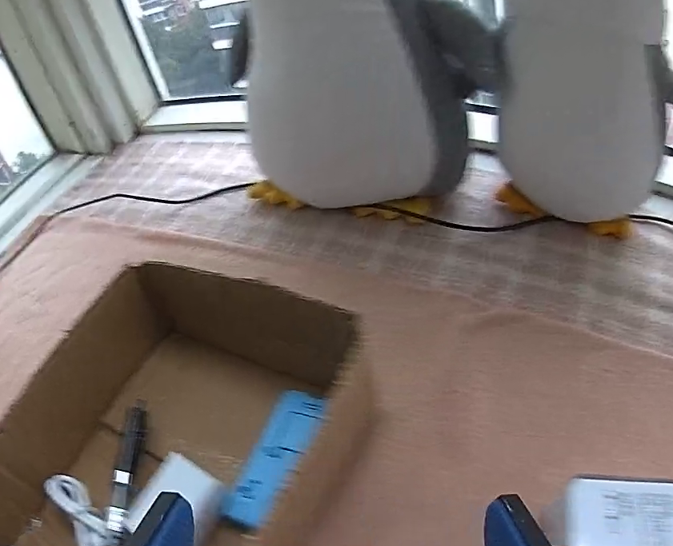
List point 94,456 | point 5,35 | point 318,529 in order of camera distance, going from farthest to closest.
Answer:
point 5,35
point 94,456
point 318,529

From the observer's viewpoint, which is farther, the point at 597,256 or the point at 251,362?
the point at 597,256

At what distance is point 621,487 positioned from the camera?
17.1 cm

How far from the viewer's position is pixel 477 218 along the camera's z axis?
1.181ft

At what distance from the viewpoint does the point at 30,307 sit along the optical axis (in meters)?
0.395

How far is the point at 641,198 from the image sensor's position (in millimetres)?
297

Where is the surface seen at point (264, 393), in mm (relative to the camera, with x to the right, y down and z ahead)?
(-41, 68, 271)

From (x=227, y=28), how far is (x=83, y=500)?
1.598 feet

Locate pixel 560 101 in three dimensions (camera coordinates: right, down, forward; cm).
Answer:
(13.6, -11.3, 27.4)

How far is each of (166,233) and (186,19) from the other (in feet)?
0.938

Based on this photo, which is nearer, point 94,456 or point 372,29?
point 94,456

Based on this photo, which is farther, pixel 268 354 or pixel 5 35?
pixel 5 35

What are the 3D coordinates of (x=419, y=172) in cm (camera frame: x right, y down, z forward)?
(5.9, -7.3, 34.6)

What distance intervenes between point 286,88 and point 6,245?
402mm

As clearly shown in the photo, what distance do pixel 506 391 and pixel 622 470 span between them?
0.077 meters

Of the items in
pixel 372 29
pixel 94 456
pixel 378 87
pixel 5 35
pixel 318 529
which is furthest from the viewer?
pixel 5 35

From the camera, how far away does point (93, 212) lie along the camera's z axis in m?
0.491

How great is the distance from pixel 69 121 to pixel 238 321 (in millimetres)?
480

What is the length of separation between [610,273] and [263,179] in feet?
1.010

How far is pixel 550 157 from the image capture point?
30.2cm

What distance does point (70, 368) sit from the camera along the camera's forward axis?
10.23 inches

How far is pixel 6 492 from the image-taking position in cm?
22.0

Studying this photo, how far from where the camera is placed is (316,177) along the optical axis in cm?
36.7
